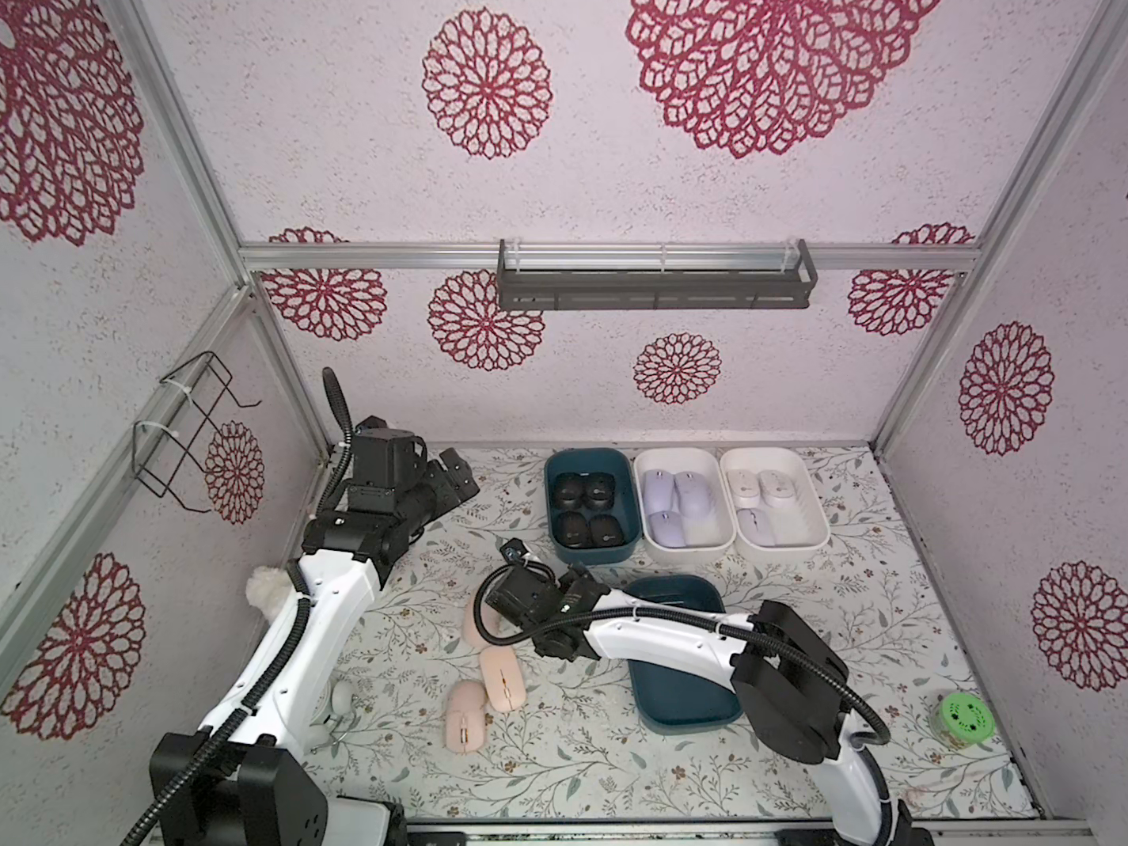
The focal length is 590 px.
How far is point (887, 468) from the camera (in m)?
1.26
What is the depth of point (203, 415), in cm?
82.4
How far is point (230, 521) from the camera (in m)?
0.96
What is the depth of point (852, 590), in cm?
102.2
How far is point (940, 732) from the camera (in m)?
0.84
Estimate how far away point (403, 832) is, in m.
0.68
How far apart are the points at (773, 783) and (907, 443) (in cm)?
77.0
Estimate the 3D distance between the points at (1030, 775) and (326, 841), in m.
0.97
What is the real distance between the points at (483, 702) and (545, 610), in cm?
26.5
